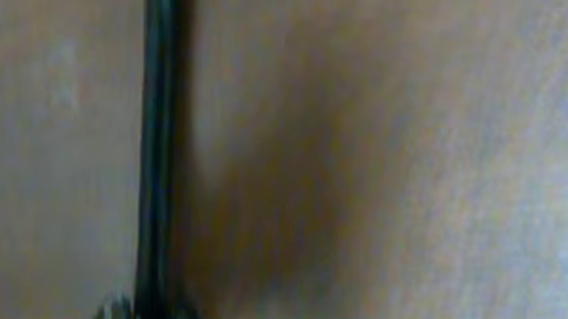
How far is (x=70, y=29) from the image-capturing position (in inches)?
3.46

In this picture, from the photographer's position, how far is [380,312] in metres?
0.094

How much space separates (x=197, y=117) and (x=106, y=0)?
22 mm

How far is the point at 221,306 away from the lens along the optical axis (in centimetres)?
9.9

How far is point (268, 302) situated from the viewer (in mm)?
97

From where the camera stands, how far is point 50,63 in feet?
0.296

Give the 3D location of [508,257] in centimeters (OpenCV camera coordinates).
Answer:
(2.8, 1.2, 8.8)

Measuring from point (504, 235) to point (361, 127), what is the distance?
2.3 centimetres

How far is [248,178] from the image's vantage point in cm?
9.0

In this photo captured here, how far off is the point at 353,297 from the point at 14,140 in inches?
2.31

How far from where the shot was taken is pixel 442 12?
0.259 feet

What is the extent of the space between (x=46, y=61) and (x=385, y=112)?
5.1 cm

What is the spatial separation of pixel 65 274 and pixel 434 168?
0.205 feet

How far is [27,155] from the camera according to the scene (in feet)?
0.317

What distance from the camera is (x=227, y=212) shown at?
0.092 meters

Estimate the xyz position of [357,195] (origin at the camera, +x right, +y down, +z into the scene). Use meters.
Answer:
(0.009, 0.005, 0.088)

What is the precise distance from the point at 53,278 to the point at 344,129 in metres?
0.057

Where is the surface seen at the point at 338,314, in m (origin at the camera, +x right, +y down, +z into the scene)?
(0.007, 0.022, 0.095)
